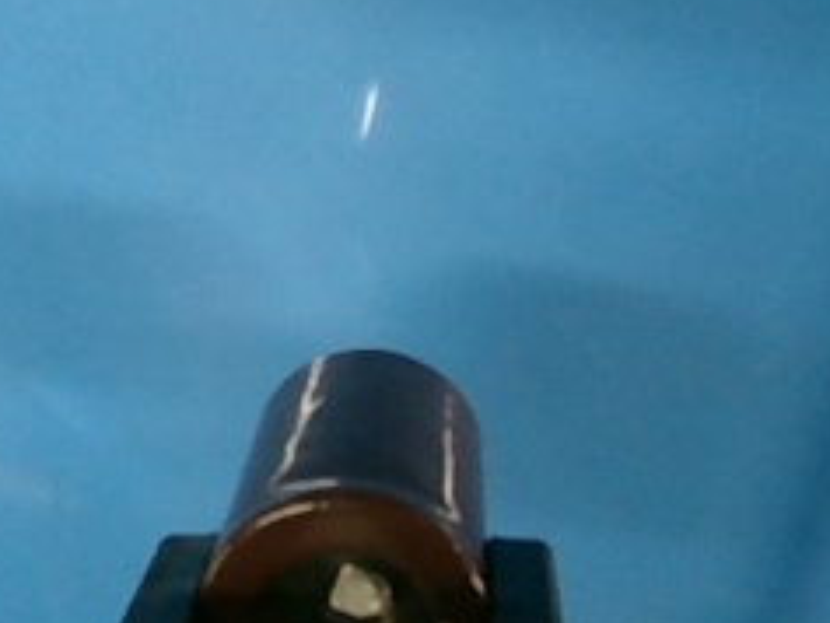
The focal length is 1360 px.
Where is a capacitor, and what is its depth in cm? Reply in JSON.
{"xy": [344, 554], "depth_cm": 14.2}
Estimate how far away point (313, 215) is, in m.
0.231
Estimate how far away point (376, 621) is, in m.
0.143
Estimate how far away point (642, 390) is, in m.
0.240
